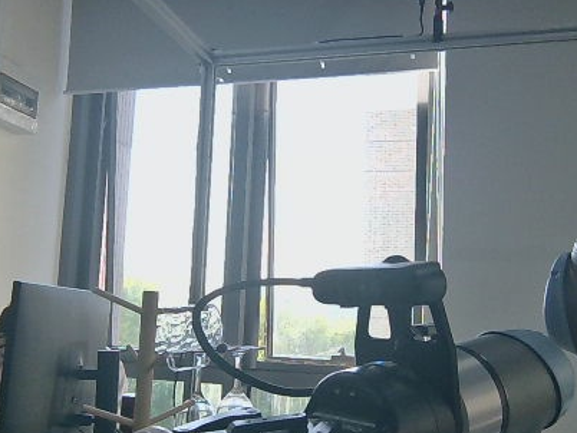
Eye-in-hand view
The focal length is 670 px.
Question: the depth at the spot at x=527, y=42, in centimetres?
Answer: ~143 cm

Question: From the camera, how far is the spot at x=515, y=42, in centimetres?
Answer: ~143 cm

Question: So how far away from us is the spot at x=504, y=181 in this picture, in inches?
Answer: ~99 in

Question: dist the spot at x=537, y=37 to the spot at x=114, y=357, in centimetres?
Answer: ~108 cm

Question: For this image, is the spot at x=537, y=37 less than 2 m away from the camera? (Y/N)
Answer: Y

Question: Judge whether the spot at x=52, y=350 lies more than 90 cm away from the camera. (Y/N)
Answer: Y

